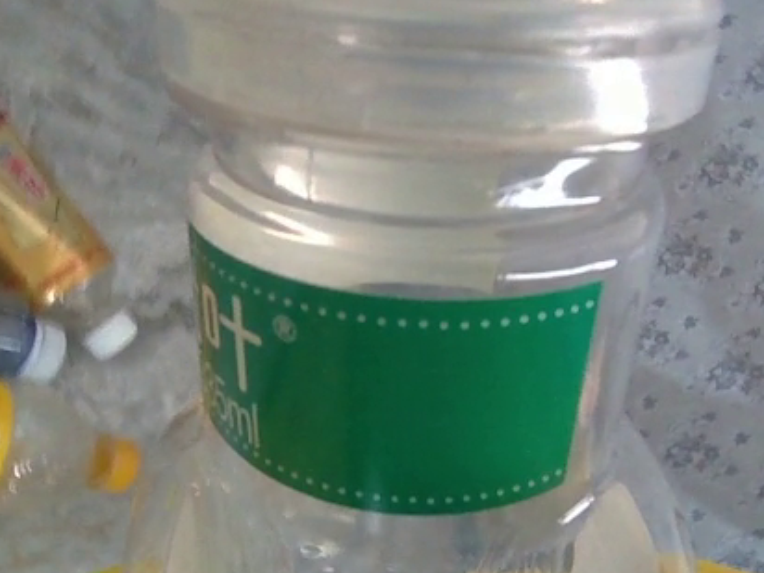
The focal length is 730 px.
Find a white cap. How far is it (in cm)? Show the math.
Position in the image: (114, 332)
Edges: (89, 351), (135, 321)
Apparent size = √((135 − 89)² + (351 − 321)²) = 55 px
Physical size ≈ 3.1 cm
Depth = focal length × physical size / apparent size = 730 × 3.1 / 55 = 41.1 cm
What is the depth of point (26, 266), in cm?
38.6
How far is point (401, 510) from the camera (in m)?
0.085
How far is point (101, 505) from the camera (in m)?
0.425
